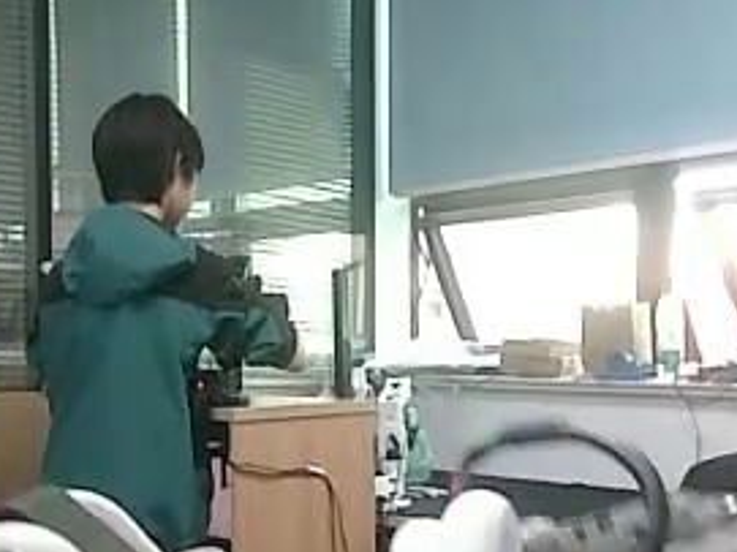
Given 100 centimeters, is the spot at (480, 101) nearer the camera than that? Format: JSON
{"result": false}

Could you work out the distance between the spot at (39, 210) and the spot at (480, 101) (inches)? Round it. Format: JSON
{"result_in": 43}

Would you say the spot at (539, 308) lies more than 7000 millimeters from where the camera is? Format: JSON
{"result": false}

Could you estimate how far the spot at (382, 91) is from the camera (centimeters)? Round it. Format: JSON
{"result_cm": 341}

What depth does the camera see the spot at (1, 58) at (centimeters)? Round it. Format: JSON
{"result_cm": 285}

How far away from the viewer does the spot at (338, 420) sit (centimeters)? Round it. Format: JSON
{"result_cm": 211}

